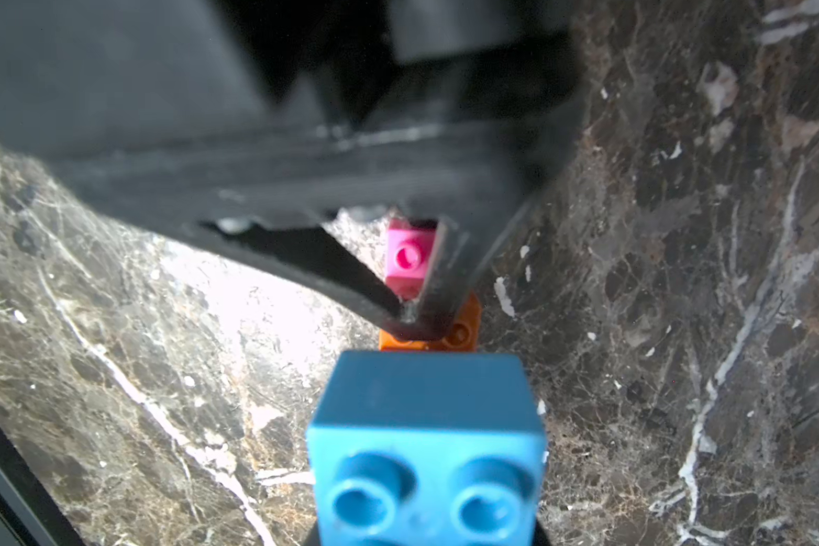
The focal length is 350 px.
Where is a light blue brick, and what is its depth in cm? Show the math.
Pixel: (428, 448)
Edge pixels: (311, 468), (544, 468)
Span in pixels = 544 - 311 = 233 px
Actual span ~ 3.2 cm
Distance = focal length * actual span / span in pixels = 350 * 3.2 / 233 = 4.8 cm
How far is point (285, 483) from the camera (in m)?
0.184
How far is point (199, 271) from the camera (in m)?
0.145
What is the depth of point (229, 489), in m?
0.185
